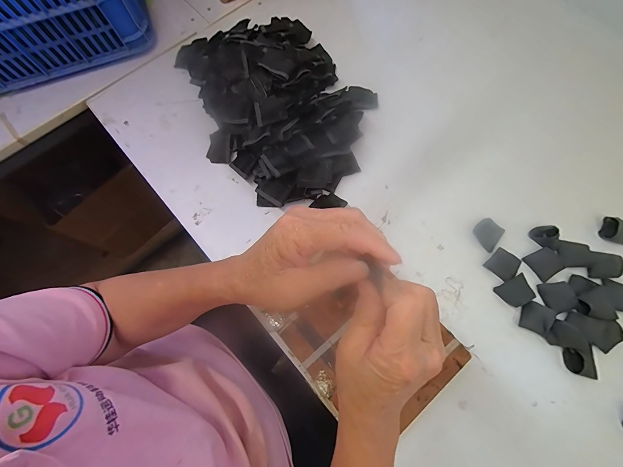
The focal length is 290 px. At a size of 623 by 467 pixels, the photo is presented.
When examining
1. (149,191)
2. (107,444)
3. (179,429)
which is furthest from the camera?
(149,191)

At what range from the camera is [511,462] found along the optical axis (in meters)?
0.349

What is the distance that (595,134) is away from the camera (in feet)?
1.558

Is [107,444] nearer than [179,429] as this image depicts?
Yes

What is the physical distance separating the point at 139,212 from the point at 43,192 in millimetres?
254

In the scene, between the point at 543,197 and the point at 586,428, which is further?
the point at 543,197

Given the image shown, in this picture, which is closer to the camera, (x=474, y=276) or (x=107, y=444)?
(x=107, y=444)

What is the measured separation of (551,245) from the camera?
16.34 inches

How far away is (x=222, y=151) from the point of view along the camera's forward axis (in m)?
0.491

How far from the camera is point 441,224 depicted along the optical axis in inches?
17.59

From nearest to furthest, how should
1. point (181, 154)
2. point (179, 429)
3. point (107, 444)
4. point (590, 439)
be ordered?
point (107, 444)
point (179, 429)
point (590, 439)
point (181, 154)

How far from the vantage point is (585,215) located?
43.5cm

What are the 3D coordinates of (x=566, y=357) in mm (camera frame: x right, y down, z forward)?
(336, 163, 377)

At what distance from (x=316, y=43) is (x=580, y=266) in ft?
1.908

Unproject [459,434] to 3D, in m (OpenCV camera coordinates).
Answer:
(0.187, 0.253, 0.360)

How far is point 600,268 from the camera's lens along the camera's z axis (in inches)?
15.85

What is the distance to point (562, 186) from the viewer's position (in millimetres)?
450

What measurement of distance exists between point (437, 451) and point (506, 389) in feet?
0.385

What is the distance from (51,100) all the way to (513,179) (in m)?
0.875

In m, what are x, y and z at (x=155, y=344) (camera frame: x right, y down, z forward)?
(-0.215, 0.153, 0.394)

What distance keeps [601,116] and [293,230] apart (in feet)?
2.032

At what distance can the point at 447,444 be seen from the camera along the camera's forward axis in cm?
35.7
